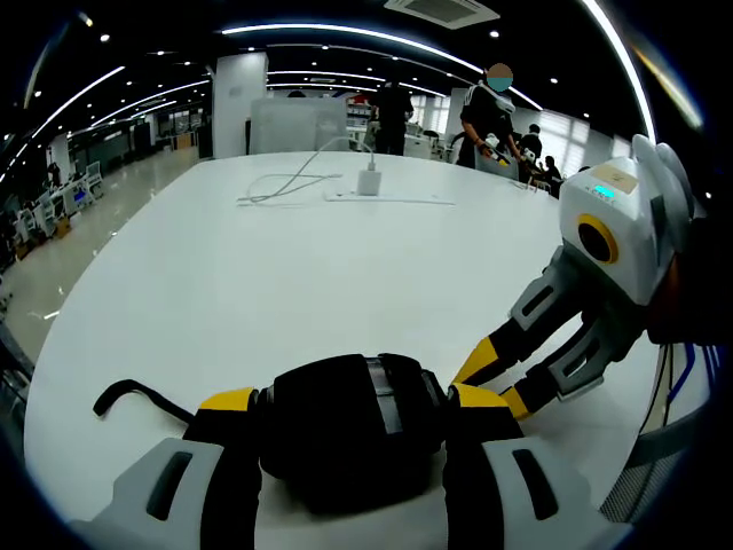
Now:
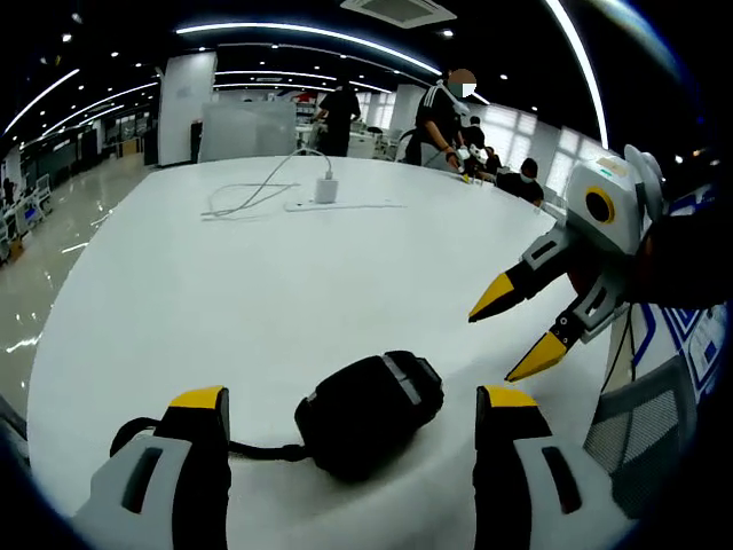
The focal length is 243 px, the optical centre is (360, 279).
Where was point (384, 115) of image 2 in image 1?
[439, 119]
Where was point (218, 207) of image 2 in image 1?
[254, 194]
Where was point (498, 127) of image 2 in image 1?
[553, 135]
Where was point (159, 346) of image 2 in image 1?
[164, 318]
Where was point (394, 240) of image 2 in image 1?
[435, 235]
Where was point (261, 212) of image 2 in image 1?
[298, 201]
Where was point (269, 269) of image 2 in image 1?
[292, 255]
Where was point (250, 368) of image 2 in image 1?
[243, 351]
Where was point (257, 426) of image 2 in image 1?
hidden
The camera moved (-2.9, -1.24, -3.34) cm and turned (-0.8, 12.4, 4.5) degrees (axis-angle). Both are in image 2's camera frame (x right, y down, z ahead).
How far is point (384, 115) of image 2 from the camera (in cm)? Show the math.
Same point in image 1: (439, 119)
Lens distortion: too large to triangulate
Depth by eye ≈ 513.7 cm
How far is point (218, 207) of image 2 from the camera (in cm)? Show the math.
Same point in image 1: (254, 194)
Lens distortion: too large to triangulate
Depth by eye ≈ 42.0 cm
